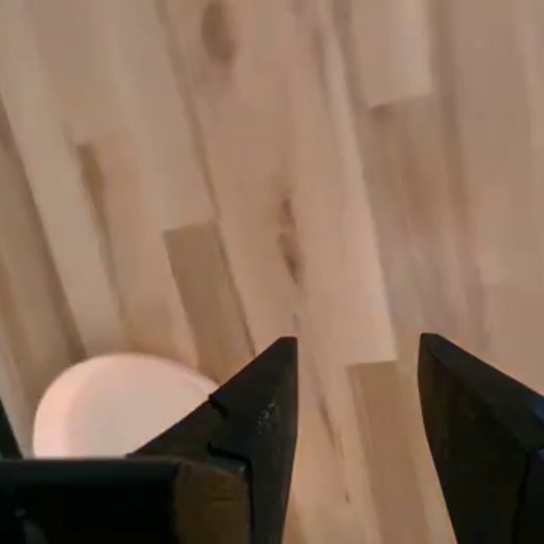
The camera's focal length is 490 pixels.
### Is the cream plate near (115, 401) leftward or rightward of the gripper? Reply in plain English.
The answer is left.

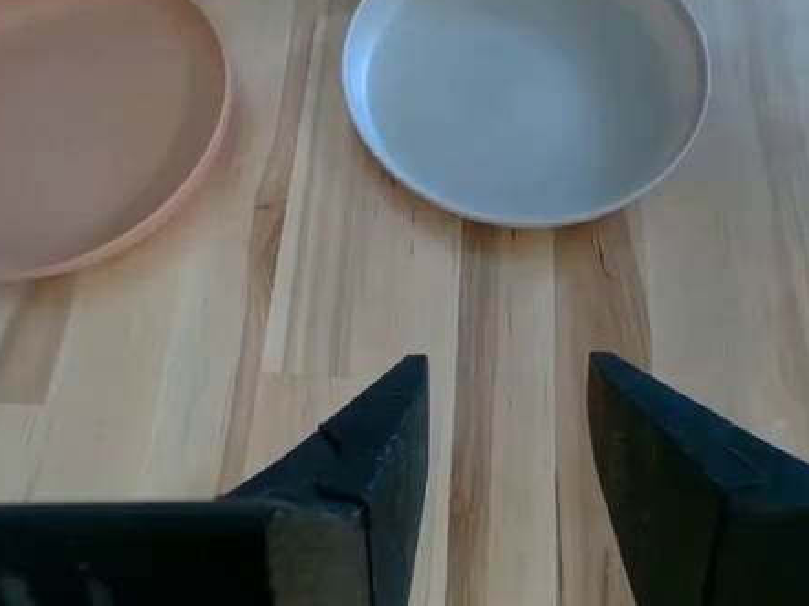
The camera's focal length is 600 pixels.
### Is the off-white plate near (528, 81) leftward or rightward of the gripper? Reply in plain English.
The answer is right.

